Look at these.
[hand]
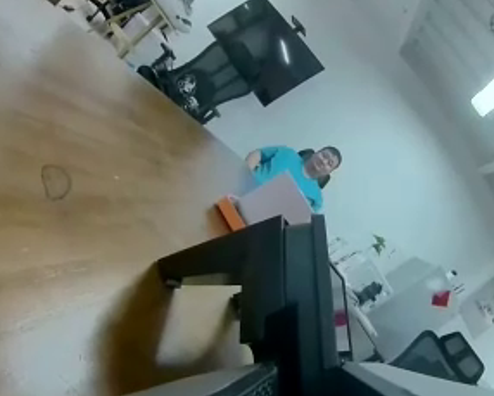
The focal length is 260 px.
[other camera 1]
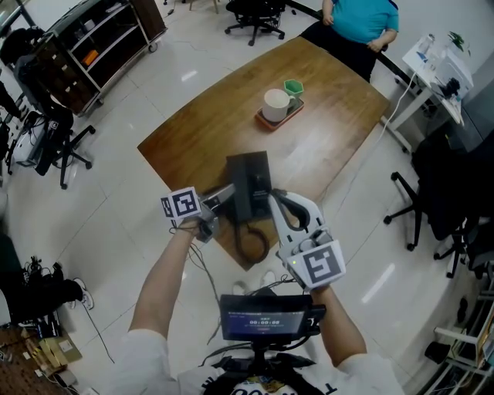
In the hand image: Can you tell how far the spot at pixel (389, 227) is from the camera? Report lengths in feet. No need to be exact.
Estimated at 9 feet.

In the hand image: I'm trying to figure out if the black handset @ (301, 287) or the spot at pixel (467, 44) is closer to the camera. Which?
The black handset @ (301, 287) is nearer the lens.

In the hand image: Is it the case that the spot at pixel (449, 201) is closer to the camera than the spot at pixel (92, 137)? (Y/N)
N

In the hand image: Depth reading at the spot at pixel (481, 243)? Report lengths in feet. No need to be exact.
It's 8 feet away.

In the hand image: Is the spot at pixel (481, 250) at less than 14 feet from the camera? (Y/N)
Y

